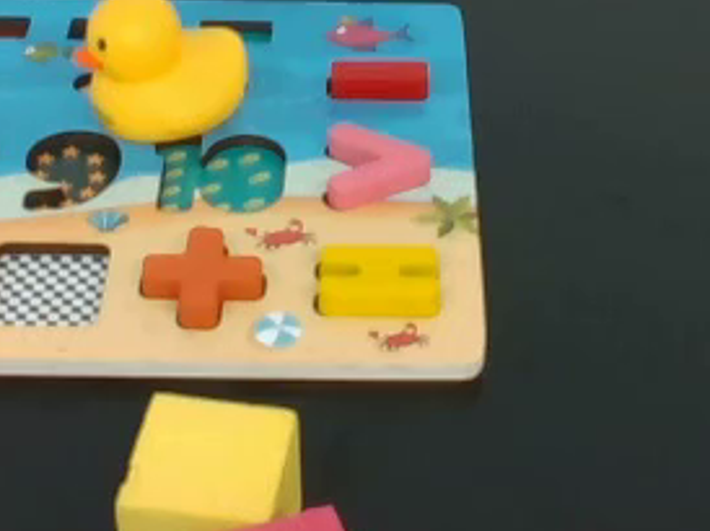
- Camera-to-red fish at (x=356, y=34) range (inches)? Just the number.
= 18.4
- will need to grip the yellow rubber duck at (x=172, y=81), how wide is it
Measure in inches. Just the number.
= 1.7
